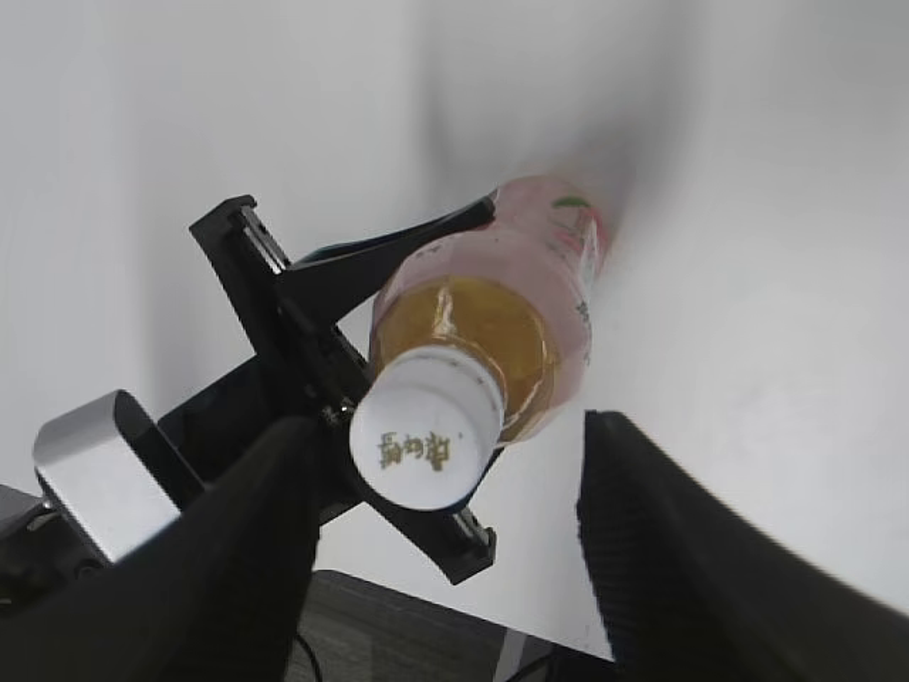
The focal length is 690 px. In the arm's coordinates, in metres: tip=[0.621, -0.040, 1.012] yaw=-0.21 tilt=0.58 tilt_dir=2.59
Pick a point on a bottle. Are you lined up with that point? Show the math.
Bottle: pixel (480, 340)
Where the gripper would land: (710, 268)
Offset right in the picture ≈ -0.020 m
Offset up in the picture ≈ 0.007 m (as if seen from straight overhead; perspective puts the point's pixel below the landing spot)
Picture right, in the arm's axes = (cos(yaw), sin(yaw)) = (cos(-0.21), sin(-0.21)) = (0.978, -0.208)
Picture up, in the arm's axes = (-sin(yaw), cos(yaw)) = (0.208, 0.978)
Move = offset right × picture right + offset up × picture up = -0.020 × (0.978, -0.208) + 0.007 × (0.208, 0.978) = (-0.018, 0.011) m
New position = tip + move = (0.621, -0.040) + (-0.018, 0.011) = (0.603, -0.029) m
Distance to move = √((-0.018)² + 0.011²) = 0.021 m
Lined up (within 0.02 m)? 0.021 ≥ 0.02, so no
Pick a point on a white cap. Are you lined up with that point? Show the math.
White cap: pixel (428, 422)
Where the gripper would land: (710, 268)
Offset right in the picture ≈ -0.016 m
Offset up in the picture ≈ -0.002 m
Picture right, in the arm's axes = (cos(yaw), sin(yaw)) = (cos(-0.21), sin(-0.21)) = (0.978, -0.208)
Picture up, in the arm's axes = (-sin(yaw), cos(yaw)) = (0.208, 0.978)
Move = offset right × picture right + offset up × picture up = -0.016 × (0.978, -0.208) + (-0.002) × (0.208, 0.978) = (-0.016, 0.001) m
New position = tip + move = (0.621, -0.040) + (-0.016, 0.001) = (0.605, -0.039) m
Distance to move = √((-0.016)² + 0.001²) = 0.016 m
Lined up (within 0.02 m)? 0.016 < 0.02, so yes
